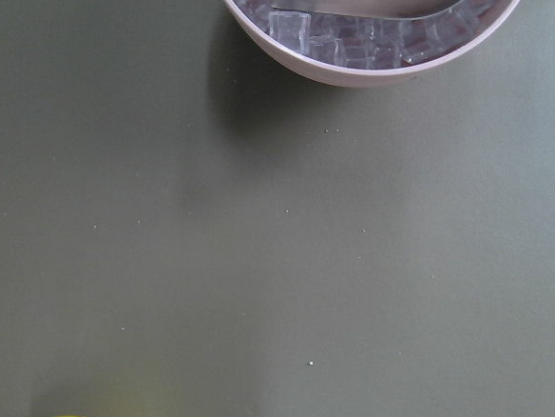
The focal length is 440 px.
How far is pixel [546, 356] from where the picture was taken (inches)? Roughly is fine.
Somewhere near 13 inches.
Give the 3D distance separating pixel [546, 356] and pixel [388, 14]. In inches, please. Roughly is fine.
Looks like 11 inches.
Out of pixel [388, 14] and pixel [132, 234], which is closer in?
The nearer one is pixel [388, 14].
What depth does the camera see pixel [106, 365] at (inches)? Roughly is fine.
Approximately 13 inches.
